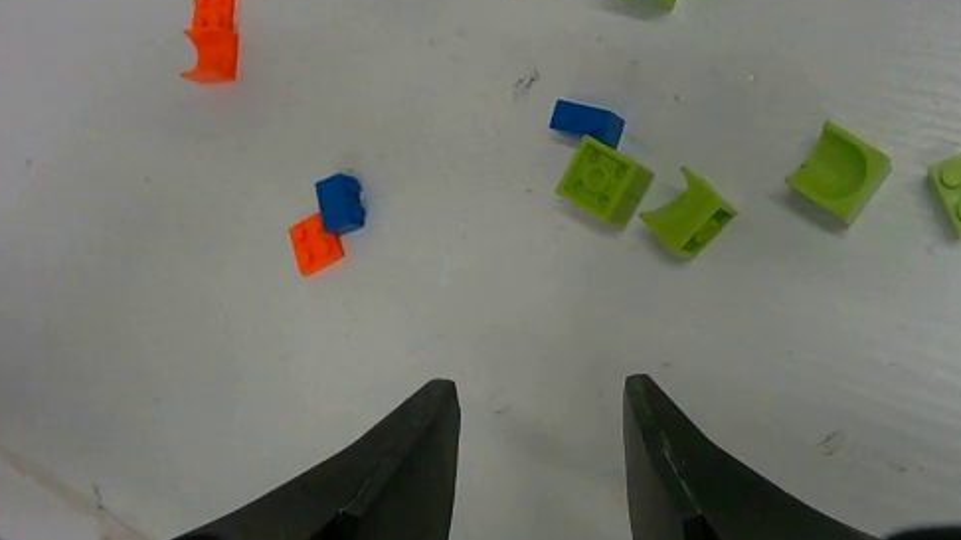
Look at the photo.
**Which of the gripped orange-red lego seen at x=315, y=246 or the small blue plastic brick seen at x=578, y=119 has the larger y coordinate if y increases downward in the image?
(a) the small blue plastic brick
(b) the gripped orange-red lego**
(b)

**Suppose the photo is turned upside down. Does the gripped orange-red lego seen at x=315, y=246 end up nearer the bottom than the small blue plastic brick seen at x=578, y=119?
(a) no
(b) yes**
(a)

**If I tell a helper to swap the small blue plastic brick seen at x=578, y=119 with the gripped orange-red lego seen at x=315, y=246, in which direction would they carry the gripped orange-red lego seen at x=315, y=246 across the image, left or right?
(a) left
(b) right**
(b)

**After the small blue plastic brick seen at x=578, y=119 and the gripped orange-red lego seen at x=315, y=246 trade places, the small blue plastic brick seen at x=578, y=119 ends up on which side of where it started in the image, right or left?
(a) left
(b) right**
(a)

